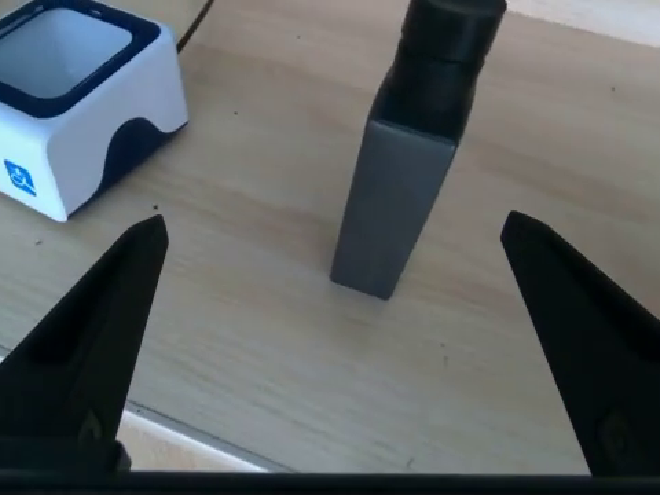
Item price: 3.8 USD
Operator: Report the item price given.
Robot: The item price is 3.8 USD.
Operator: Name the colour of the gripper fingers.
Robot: The gripper fingers are black.
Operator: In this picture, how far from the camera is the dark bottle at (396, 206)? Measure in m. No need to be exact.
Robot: roughly 0.17 m
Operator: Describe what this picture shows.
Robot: Two black gripper fingers reach over a light wooden surface where a dark, rectangular bottle-like object stands, with a white and dark blue device at the upper left.
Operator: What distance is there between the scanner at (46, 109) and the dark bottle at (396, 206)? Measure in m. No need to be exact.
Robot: roughly 0.16 m
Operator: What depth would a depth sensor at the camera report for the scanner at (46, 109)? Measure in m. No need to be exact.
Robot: roughly 0.20 m
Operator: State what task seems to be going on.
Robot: The gripper seems to be getting ready to grasp the item between its fingers, or to have just let it go.
